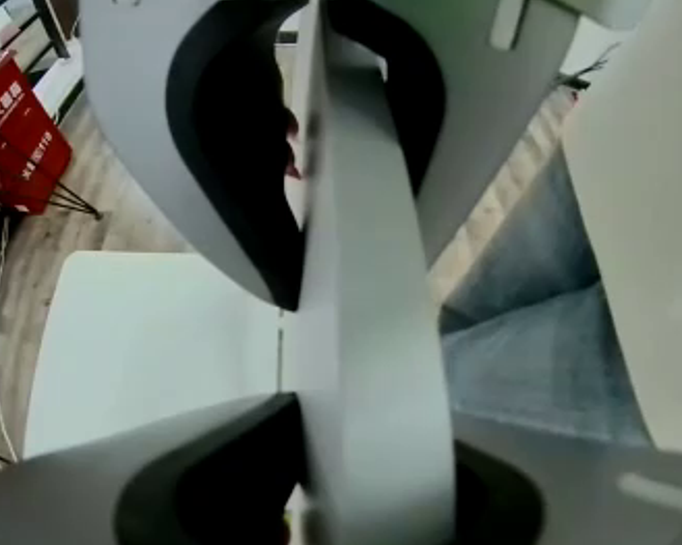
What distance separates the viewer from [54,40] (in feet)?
3.19

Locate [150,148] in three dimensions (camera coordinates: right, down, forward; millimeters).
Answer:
(-40, -26, 55)

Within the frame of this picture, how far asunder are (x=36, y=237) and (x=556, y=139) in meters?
2.41

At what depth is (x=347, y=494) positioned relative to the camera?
0.143 feet

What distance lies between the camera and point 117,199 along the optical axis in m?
0.94

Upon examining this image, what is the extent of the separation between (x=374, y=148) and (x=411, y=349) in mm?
47

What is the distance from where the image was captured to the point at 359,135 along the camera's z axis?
73mm

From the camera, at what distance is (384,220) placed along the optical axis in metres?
0.07

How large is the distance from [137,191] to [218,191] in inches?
46.25

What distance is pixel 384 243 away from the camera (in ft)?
0.22

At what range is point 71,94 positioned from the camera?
1.06 m

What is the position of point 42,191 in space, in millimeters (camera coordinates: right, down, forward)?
(-1110, -278, 848)

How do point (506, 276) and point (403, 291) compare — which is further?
point (506, 276)

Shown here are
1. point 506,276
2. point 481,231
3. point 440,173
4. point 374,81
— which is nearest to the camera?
point 440,173

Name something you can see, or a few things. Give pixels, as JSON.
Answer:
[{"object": "seat", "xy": [154, 342]}]

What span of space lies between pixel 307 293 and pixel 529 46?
8.4 centimetres

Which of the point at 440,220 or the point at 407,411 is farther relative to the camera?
the point at 440,220

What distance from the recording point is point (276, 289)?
89mm
